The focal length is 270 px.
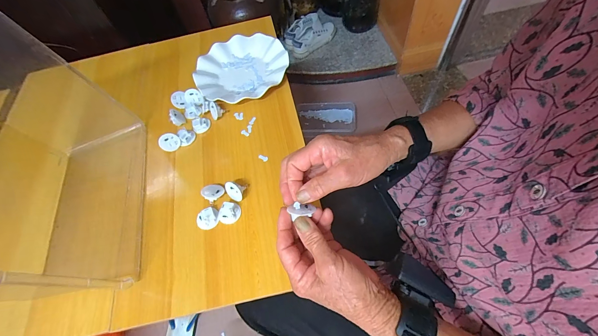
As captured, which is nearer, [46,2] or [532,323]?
[532,323]

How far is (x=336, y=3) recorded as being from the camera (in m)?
1.289

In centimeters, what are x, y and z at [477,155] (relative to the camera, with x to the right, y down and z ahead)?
(20.9, -1.4, 31.3)

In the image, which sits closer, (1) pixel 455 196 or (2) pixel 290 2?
(1) pixel 455 196

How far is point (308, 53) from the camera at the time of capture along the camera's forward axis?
48.25 inches

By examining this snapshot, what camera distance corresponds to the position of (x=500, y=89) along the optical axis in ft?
1.070

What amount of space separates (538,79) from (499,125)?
6.6 centimetres

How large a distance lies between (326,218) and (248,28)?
554mm

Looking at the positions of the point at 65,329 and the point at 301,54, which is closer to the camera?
the point at 65,329

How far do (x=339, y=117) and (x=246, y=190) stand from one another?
78.8cm

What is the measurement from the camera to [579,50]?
21.3 cm

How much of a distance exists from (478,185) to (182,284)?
1.245ft

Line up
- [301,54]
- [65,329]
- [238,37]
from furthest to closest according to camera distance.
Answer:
1. [301,54]
2. [238,37]
3. [65,329]

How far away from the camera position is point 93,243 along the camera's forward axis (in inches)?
15.73

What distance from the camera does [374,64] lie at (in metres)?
1.146

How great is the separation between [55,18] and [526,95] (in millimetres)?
960

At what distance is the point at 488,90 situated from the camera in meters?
0.342

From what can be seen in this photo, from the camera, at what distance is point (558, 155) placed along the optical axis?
0.216 metres

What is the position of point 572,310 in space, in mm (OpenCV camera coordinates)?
(194, 101, 189)

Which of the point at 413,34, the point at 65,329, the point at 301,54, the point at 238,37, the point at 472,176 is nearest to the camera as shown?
the point at 472,176

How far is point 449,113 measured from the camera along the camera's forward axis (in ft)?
1.089

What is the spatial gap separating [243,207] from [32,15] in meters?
0.745

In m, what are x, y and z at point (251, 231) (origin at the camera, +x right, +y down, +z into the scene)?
(-0.068, 0.090, 0.381)
